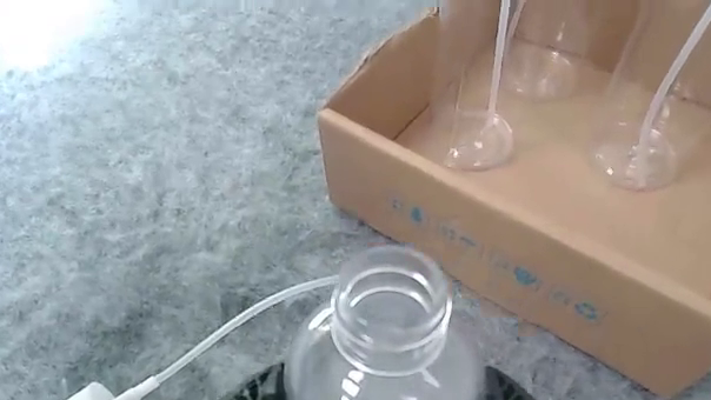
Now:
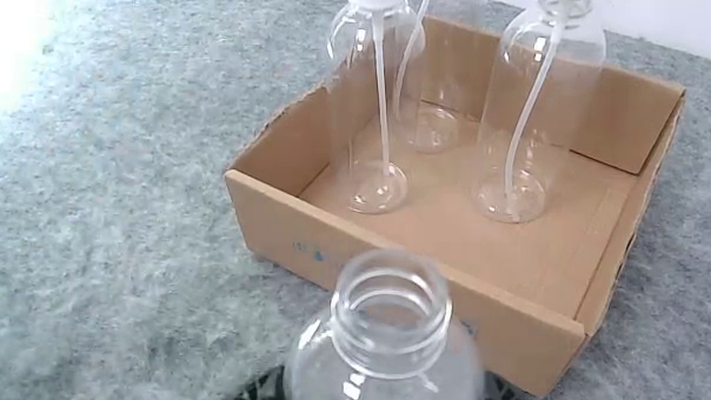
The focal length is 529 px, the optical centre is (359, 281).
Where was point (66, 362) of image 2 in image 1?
[136, 315]
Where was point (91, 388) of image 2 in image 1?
[161, 345]
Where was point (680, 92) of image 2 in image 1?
out of view
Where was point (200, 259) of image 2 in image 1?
[278, 211]
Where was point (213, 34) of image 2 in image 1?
out of view
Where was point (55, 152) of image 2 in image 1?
[127, 85]
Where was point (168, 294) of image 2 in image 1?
[244, 248]
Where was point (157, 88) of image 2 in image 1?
[234, 18]
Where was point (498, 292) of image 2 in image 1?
[646, 276]
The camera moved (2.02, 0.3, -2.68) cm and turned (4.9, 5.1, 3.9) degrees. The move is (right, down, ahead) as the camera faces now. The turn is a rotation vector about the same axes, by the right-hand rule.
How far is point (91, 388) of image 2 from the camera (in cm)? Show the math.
Same point in image 1: (161, 345)
Lens distortion: small
With the camera's turn undone = (161, 345) rotated by (-4.9, -5.1, -3.9) degrees = (108, 411)
Parallax in y = 411 - 388 = 23 px
Pixels from centre = 411 - 281 = 130 px
Depth = (focal length · move down - pixels from centre · move ahead) / parallax = (529 · 0.3 - 130 · (-2.68)) / 23 = (158.7 - (-348.4)) / 23 = 507.1 / 23 = 22.0 cm
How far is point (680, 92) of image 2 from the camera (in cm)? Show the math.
Same point in image 1: out of view, so can't triangulate
Depth by eye ≈ 25.4 cm
